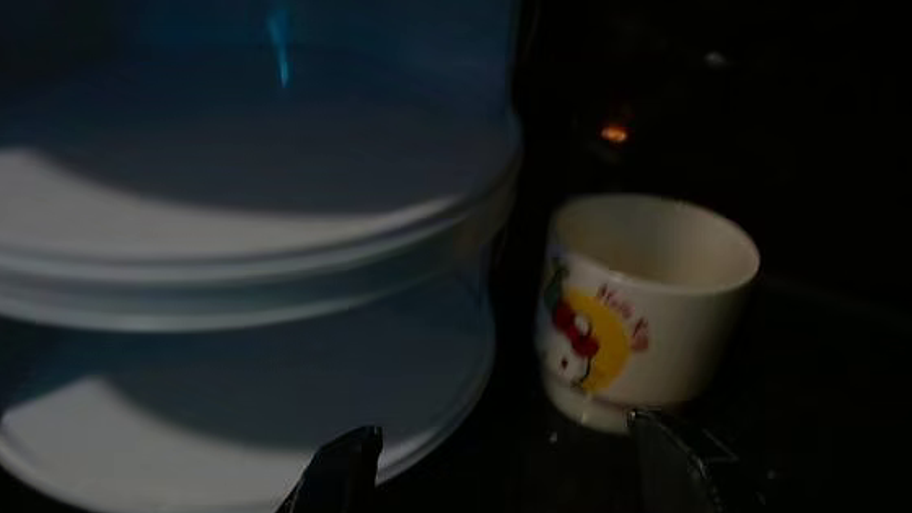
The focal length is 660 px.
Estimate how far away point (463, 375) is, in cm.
32.0
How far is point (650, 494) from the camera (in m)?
0.10
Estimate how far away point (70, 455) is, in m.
0.26
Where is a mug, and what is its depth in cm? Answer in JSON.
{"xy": [686, 259], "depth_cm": 35.2}
